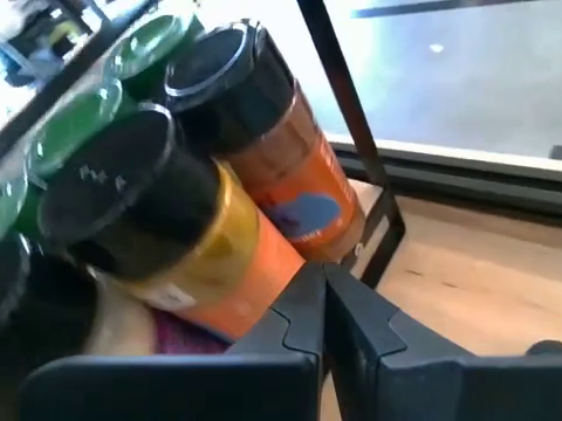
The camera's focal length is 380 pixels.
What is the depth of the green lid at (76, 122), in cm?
13.2
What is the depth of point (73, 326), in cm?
10.0
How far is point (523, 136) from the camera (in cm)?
113.3
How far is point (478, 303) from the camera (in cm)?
18.8
